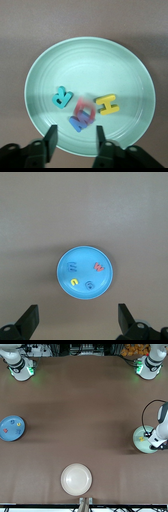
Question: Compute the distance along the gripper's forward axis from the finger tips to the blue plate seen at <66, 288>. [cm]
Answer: 33.0 cm

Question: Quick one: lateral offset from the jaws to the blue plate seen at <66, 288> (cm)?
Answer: left: 6.5 cm

